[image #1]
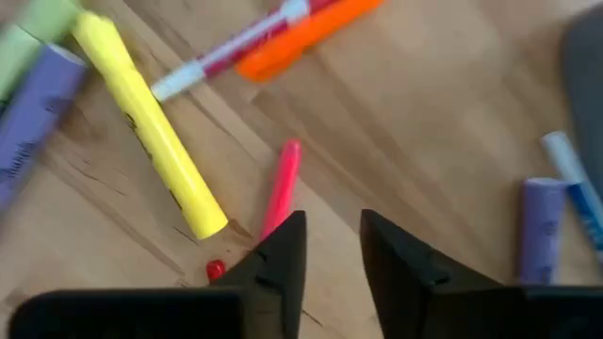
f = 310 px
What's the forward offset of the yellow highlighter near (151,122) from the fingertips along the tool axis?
53 millimetres

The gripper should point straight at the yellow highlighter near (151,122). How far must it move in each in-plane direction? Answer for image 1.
left 87 millimetres, up 25 millimetres

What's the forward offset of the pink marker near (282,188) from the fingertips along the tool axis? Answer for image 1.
58 millimetres

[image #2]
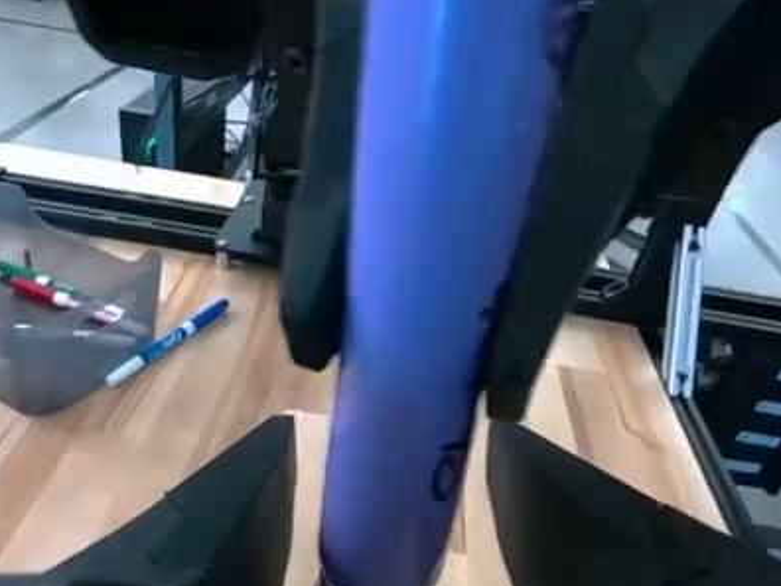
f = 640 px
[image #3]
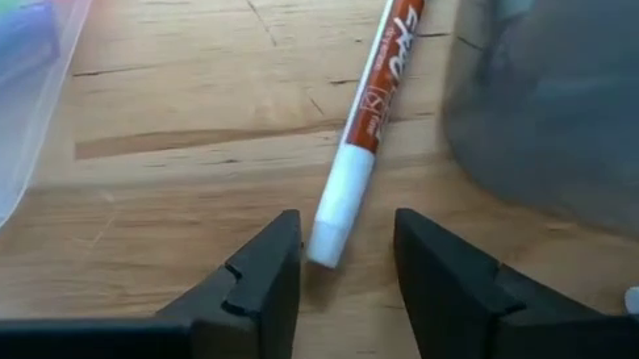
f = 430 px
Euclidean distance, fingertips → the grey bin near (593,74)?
89 millimetres

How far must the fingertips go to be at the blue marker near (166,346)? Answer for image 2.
429 millimetres

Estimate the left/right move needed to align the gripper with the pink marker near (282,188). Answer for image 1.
left 24 millimetres

